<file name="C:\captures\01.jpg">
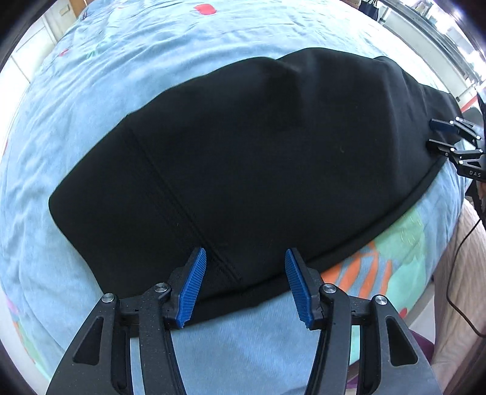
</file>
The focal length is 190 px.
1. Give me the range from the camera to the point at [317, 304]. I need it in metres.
around 0.069 m
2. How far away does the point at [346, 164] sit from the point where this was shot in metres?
around 0.145 m
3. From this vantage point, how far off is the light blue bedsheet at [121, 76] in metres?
around 0.186 m
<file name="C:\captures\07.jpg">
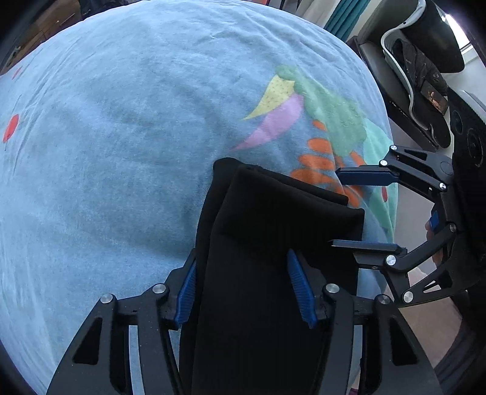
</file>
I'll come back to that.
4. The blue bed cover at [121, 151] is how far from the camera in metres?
around 0.109 m
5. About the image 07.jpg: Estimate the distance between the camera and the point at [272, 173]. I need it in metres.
around 0.126 m
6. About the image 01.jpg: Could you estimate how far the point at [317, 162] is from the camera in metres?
around 0.143 m
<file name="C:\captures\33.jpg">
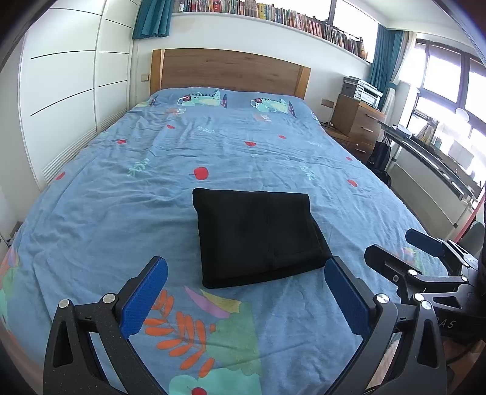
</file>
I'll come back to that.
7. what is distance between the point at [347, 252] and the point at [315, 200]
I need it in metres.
around 0.171 m
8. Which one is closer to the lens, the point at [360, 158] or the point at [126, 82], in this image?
the point at [126, 82]
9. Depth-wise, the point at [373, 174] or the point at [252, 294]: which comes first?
the point at [252, 294]
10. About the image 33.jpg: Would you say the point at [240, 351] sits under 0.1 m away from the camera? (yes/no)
no
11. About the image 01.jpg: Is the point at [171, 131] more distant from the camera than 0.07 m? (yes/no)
yes
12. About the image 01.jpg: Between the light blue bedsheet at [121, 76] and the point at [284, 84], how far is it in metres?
around 0.241 m
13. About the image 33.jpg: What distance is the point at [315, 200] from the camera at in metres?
around 0.483 m
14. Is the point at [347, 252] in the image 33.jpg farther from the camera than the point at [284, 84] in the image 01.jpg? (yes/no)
yes
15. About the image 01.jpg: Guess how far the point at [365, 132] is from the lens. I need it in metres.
around 0.145 m
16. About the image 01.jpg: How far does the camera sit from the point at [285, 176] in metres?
around 0.141 m
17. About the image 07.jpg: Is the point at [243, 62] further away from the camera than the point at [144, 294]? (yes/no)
yes
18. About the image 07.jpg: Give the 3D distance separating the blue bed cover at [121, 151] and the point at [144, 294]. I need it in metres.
around 0.098 m
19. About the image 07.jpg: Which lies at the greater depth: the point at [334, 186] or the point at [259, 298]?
the point at [334, 186]
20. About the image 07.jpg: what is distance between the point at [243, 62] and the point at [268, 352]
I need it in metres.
around 0.240 m
